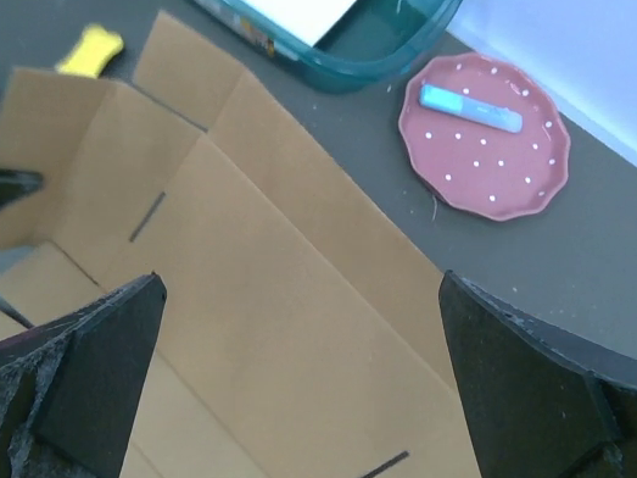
> which way to nudge the arm for the yellow bone-shaped eraser, left or right
left
> Tell me how far the end effector's fingertips are from the box at pixel 301,387.
around 0.225m
> What is the forward (approach-axis) distance from the jaw tips to the yellow bone-shaped eraser?
around 0.343m
